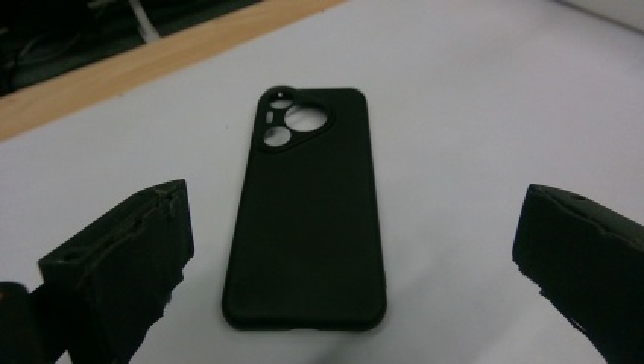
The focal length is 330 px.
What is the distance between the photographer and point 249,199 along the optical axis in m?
0.185

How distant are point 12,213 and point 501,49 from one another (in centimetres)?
37.2

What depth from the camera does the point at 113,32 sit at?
1520 millimetres

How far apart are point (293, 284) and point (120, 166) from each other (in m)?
0.147

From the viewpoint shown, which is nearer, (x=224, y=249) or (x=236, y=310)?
(x=236, y=310)

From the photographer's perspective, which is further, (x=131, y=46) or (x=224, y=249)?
(x=131, y=46)

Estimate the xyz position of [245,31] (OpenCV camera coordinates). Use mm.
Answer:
(-81, -160, 346)

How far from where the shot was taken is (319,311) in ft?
0.489

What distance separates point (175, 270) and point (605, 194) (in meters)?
0.230

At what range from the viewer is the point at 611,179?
7.72 inches

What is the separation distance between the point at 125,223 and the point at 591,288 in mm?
96

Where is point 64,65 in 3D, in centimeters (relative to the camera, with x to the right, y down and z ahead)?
(-108.6, -49.3, 138.0)

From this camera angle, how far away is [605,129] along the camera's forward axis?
22.0 centimetres

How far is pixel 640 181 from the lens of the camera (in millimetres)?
195

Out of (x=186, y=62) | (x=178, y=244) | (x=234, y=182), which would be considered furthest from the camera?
(x=186, y=62)

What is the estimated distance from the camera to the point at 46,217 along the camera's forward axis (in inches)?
7.71

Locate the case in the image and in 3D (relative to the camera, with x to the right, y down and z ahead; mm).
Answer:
(307,220), at (-8, 20, 176)

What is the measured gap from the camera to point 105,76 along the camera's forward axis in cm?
30.6
